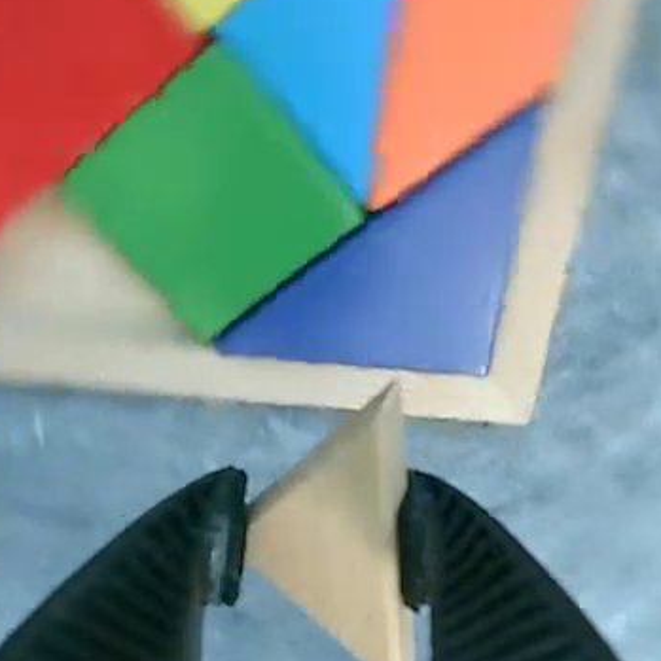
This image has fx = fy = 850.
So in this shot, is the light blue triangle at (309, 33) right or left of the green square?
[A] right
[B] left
[A] right
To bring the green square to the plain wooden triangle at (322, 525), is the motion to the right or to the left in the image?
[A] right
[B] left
[A] right
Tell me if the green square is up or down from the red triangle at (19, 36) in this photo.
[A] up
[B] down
[B] down
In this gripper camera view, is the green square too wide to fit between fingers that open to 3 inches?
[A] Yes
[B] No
[B] No
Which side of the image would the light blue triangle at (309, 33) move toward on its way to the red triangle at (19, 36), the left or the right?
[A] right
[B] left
[B] left
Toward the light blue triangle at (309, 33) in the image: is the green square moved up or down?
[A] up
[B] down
[A] up
